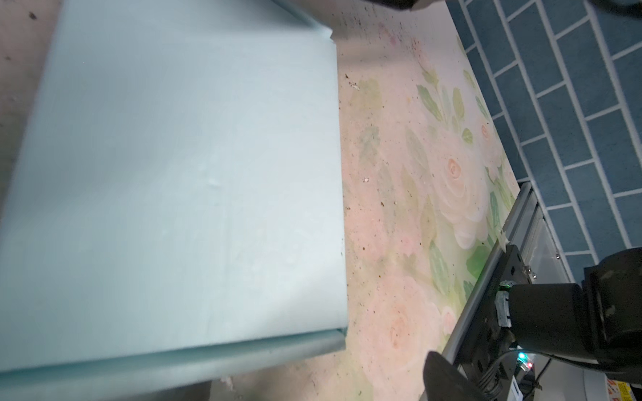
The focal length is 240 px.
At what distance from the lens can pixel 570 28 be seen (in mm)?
398

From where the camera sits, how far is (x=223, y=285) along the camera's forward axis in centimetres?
7.7

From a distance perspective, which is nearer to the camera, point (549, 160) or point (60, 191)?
point (60, 191)

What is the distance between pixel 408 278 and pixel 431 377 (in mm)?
125

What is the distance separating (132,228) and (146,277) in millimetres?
14

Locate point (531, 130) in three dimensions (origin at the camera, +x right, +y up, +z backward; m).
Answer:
(0.377, 0.116, -0.461)

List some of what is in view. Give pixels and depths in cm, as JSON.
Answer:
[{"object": "blue box", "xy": [165, 174], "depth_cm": 7.8}]

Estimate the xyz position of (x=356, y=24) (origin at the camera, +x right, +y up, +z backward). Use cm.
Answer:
(3.4, 15.6, -25.1)

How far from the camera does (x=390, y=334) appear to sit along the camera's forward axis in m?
0.172

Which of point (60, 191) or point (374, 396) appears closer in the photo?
point (60, 191)

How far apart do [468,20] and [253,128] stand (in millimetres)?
546

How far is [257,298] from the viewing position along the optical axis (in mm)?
81

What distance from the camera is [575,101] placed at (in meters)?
0.414

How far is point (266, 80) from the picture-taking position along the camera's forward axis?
111 millimetres

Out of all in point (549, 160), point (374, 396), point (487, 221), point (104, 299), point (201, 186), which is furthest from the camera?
point (549, 160)

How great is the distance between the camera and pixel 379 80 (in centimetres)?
25.1

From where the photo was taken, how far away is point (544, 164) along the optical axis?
0.462 m

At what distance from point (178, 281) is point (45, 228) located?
0.108 ft
